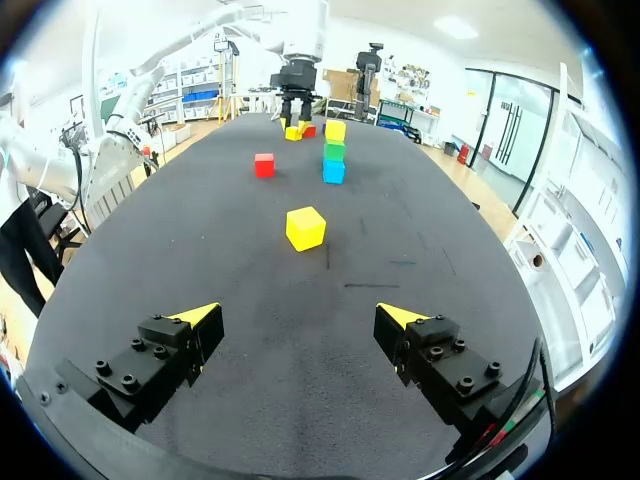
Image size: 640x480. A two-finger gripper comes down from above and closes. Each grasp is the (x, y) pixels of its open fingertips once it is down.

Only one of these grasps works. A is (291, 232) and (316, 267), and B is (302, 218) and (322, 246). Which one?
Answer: B

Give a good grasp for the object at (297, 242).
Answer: [[286, 243], [326, 231]]

